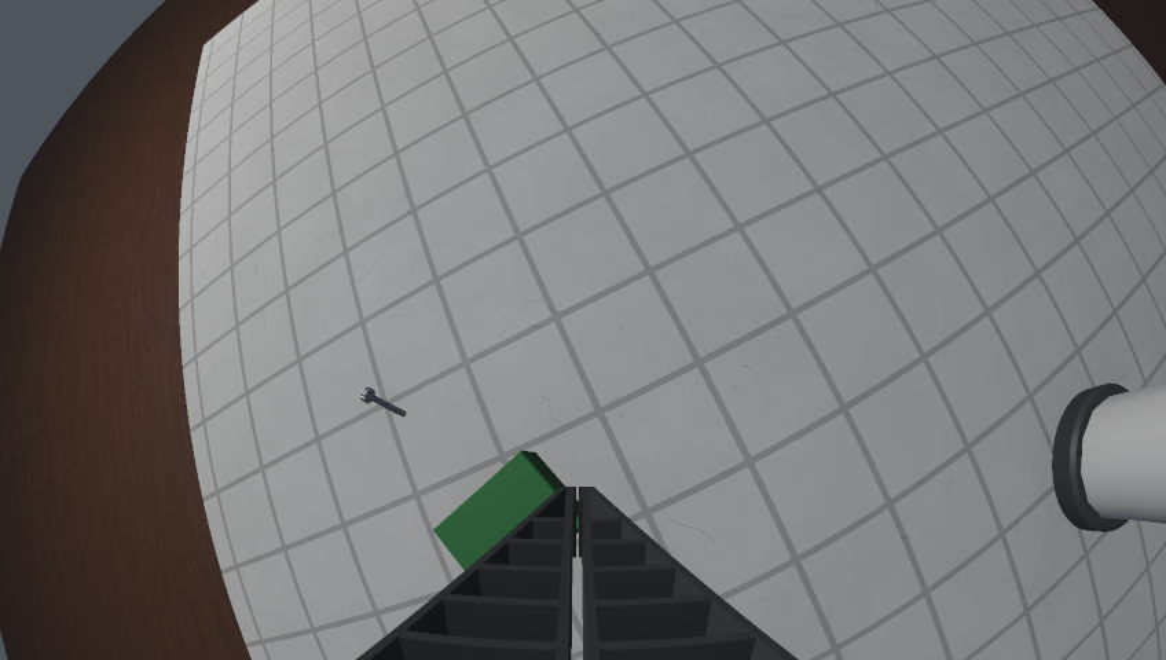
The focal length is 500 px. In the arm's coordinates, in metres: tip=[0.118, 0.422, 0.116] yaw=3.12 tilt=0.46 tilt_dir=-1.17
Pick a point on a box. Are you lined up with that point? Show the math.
Box: pixel (498, 508)
Going straight down, the gripper lands at: (619, 491)
Gap right in the picture ≈ -0.055 m
Gap up in the picture ≈ -0.007 m
Picture right, in the arm's axes = (cos(yaw), sin(yaw)) = (cos(3.12), sin(3.12)) = (-1.000, 0.022)
Picture up, in the arm's axes = (-sin(yaw), cos(yaw)) = (-0.022, -1.000)
Move = gap right × picture right + gap up × picture up = -0.055 × (-1.000, 0.022) + (-0.007) × (-0.022, -1.000) = (0.055, 0.006) m
Target = tip + move = (0.118, 0.422) + (0.055, 0.006) = (0.173, 0.428) m
Distance to move = √(0.055² + 0.006²) = 0.055 m
Lined up (within 0.02 m)? 0.055 ≥ 0.02, so no
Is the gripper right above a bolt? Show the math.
Bolt: pixel (370, 396)
Going straight down, the gripper lands at: (619, 491)
Gap right in the picture ≈ -0.146 m
Gap up in the picture ≈ 0.050 m
Picture right, in the arm's axes = (cos(yaw), sin(yaw)) = (cos(3.12), sin(3.12)) = (-1.000, 0.022)
Picture up, in the arm's axes = (-sin(yaw), cos(yaw)) = (-0.022, -1.000)
Move = gap right × picture right + gap up × picture up = -0.146 × (-1.000, 0.022) + 0.050 × (-0.022, -1.000) = (0.145, -0.053) m
Target = tip + move = (0.118, 0.422) + (0.145, -0.053) = (0.263, 0.369) m
Distance to move = √(0.145² + (-0.053)²) = 0.154 m
Lined up (within 0.02 m)? 0.154 ≥ 0.02, so no
